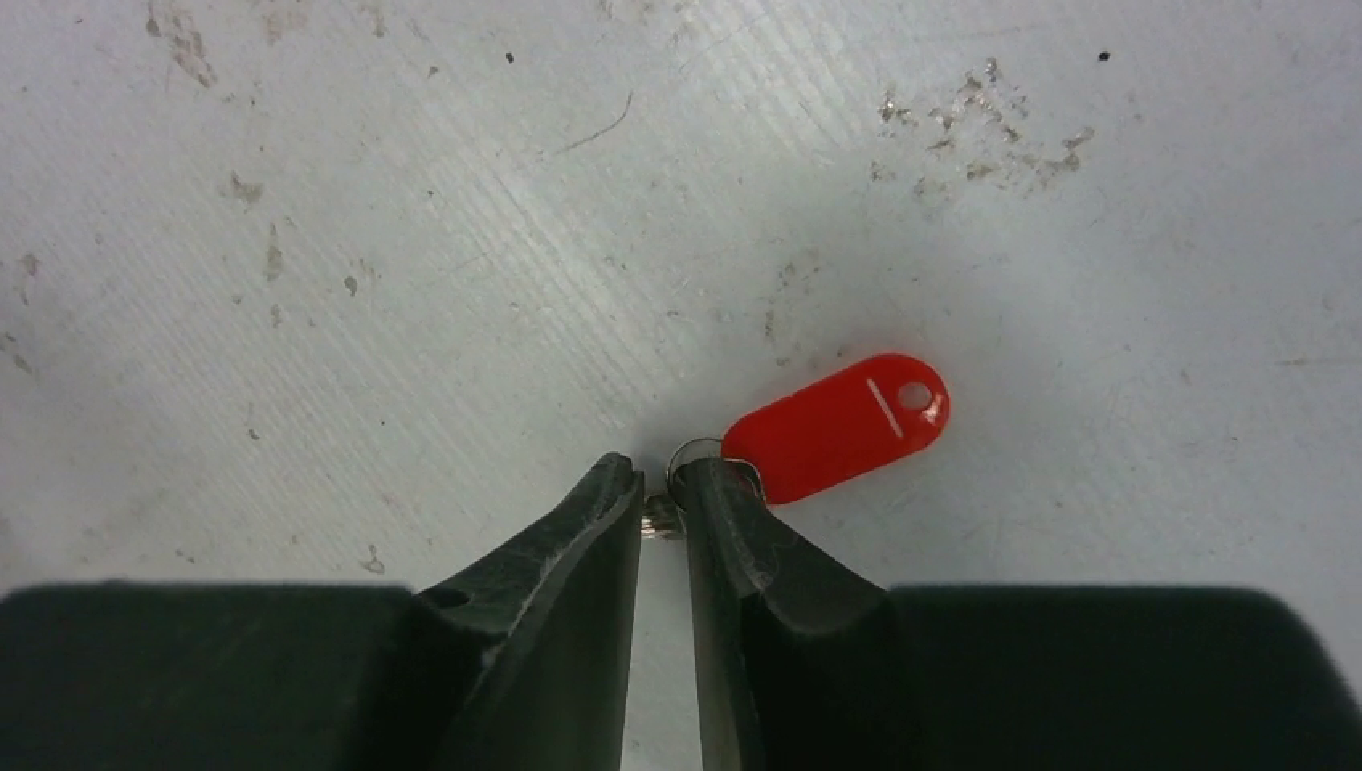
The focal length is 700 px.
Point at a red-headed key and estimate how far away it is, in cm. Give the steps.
Location: (868, 416)
Endpoints: (753, 464), (944, 383)
Apparent size = √((944 − 753)² + (464 − 383)²) = 207 px
Physical size ≈ 4.2 cm
Depth = focal length × physical size / apparent size = 700 × 4.2 / 207 = 14.2 cm
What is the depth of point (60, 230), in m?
0.17
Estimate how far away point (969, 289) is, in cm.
13.6
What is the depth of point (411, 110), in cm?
14.9
